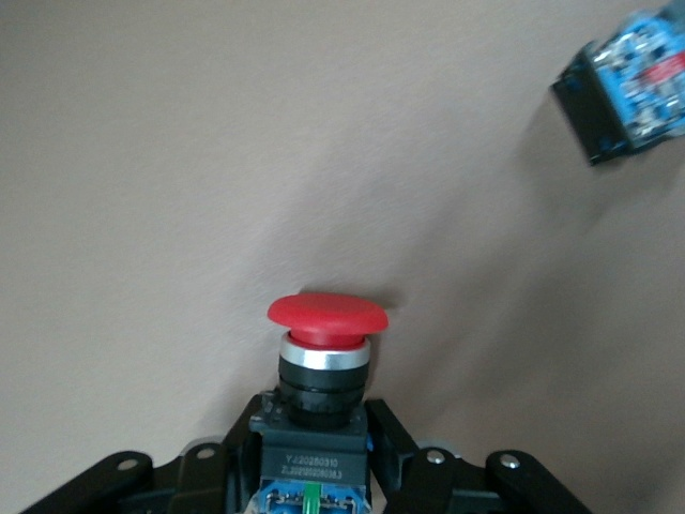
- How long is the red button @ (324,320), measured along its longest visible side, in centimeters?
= 3.8
